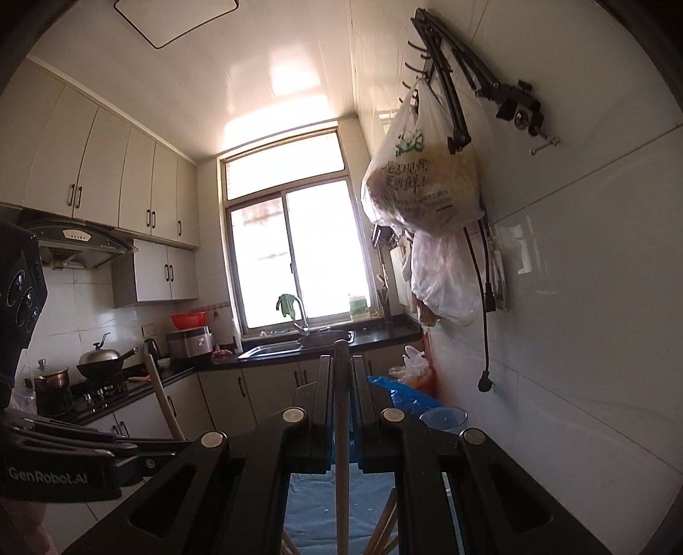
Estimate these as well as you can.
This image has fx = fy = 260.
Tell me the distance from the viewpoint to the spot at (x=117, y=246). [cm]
104 cm.
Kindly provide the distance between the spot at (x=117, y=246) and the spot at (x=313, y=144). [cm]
180 cm.
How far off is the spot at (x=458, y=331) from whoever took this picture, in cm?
76 cm.
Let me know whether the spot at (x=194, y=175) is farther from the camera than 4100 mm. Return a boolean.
False
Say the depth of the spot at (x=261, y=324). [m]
2.14 m.
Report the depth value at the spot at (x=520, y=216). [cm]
33 cm.
